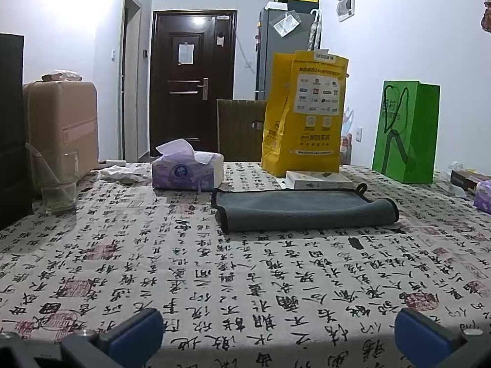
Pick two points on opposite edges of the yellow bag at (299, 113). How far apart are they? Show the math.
True size ≈ 19.6 cm
Opposite edges: (265, 110), (342, 117)
Apparent size = √((342 − 265)² + (117 − 110)²) = 77 px
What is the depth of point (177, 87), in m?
4.639
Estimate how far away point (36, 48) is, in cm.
222.0
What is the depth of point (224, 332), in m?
0.308
